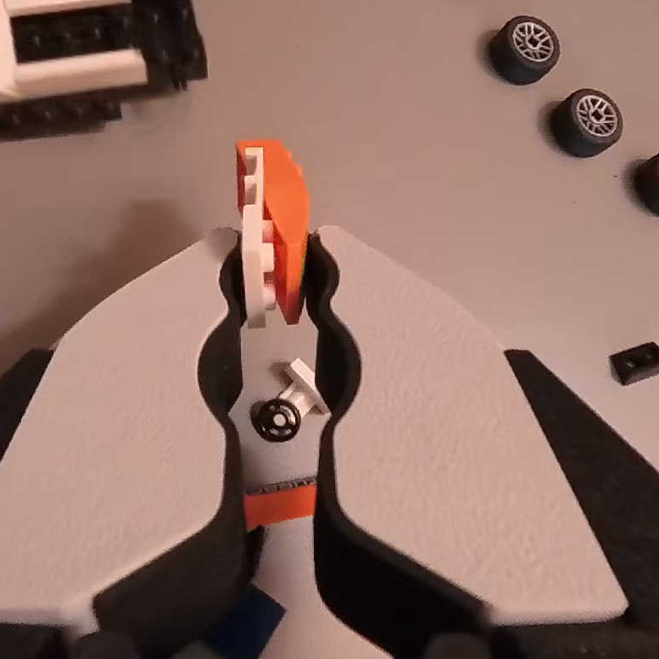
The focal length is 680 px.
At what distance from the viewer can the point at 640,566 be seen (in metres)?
0.072

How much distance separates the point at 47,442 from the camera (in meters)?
0.080

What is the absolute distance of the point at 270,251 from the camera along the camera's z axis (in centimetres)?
11.3

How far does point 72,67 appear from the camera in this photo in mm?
166

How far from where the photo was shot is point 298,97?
199 mm
